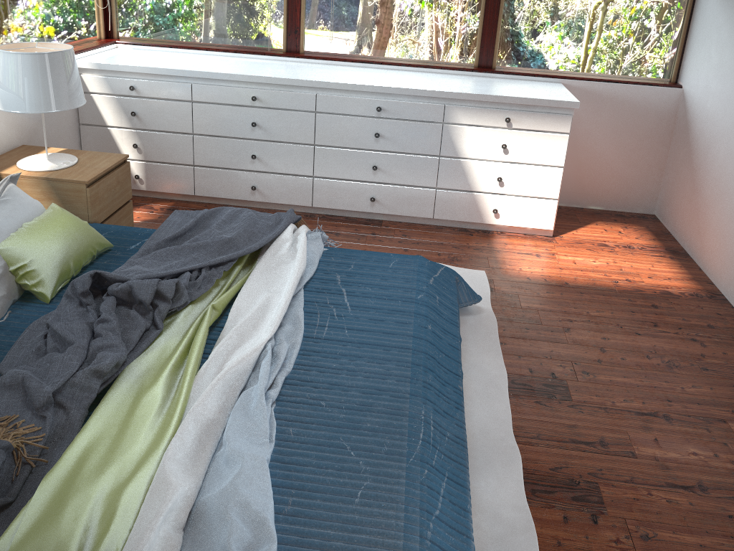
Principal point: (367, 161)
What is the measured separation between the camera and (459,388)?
2.17 m

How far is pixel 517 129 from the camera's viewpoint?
3.75 meters

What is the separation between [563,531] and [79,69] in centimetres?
356

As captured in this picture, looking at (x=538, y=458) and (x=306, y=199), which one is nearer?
(x=538, y=458)

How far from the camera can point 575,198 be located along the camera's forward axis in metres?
4.45

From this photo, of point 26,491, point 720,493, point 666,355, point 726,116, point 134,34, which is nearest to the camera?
point 26,491

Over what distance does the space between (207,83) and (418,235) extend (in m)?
1.60

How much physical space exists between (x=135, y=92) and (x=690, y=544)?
11.6 ft

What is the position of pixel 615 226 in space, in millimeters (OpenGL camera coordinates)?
(1659, -430, -4178)

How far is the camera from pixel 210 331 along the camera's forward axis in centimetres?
225

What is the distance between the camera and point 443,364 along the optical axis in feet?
7.38

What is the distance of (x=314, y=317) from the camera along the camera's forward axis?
93.9 inches

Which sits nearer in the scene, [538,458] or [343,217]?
[538,458]

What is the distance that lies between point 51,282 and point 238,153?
1.71 metres

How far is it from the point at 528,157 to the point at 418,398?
2.11 m

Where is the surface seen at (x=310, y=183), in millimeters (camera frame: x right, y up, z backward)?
(-358, -136, -3976)

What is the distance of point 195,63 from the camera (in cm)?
404

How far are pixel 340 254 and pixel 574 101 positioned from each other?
1.72 m

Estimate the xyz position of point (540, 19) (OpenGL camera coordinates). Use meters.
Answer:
(1.17, 0.96, -4.21)

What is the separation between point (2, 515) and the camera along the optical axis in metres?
1.48

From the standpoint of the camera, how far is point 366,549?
147 centimetres

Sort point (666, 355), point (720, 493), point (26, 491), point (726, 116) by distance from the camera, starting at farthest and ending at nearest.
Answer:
point (726, 116) → point (666, 355) → point (720, 493) → point (26, 491)

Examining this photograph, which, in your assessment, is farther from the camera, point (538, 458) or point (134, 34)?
point (134, 34)
